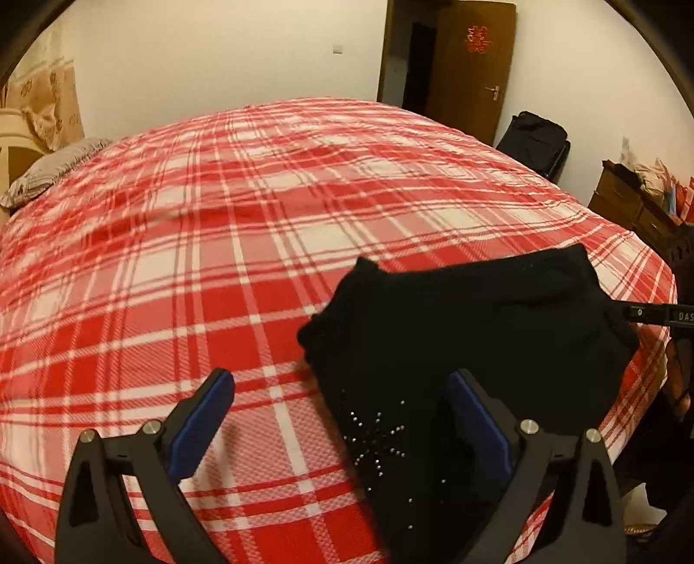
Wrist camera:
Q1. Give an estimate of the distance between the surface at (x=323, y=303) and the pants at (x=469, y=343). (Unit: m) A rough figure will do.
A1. 0.10 meters

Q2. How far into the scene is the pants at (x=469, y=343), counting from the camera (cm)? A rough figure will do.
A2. 14 centimeters

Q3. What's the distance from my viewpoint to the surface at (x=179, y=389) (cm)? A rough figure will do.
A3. 13 centimeters

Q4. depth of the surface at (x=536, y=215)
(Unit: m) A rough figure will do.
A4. 0.34 meters

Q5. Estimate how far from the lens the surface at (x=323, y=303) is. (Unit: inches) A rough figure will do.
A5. 8 inches

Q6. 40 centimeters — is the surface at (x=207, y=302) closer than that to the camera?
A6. yep

